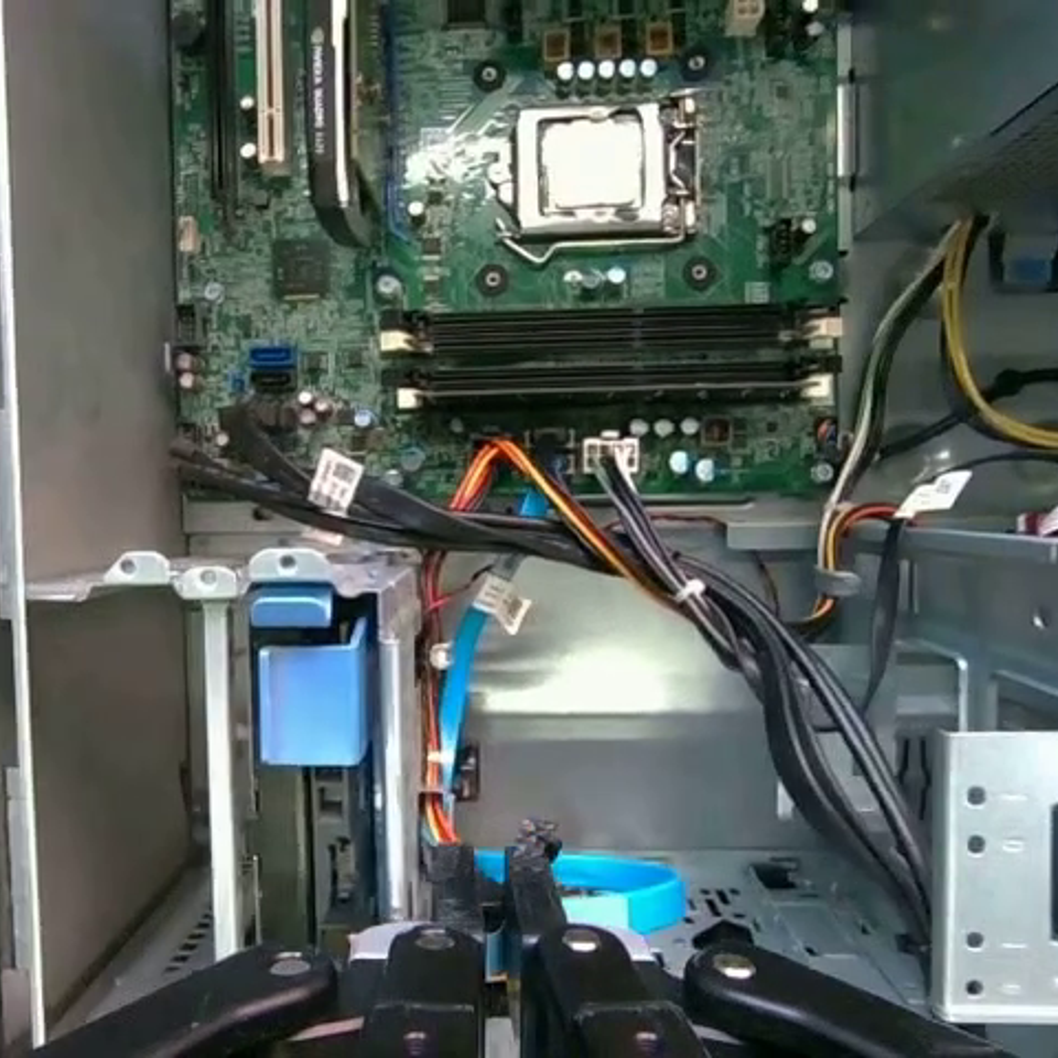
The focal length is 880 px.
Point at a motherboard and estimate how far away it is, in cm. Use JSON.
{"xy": [538, 221], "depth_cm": 31.6}
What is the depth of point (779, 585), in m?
0.329
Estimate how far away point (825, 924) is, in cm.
30.1
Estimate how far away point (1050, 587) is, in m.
0.195
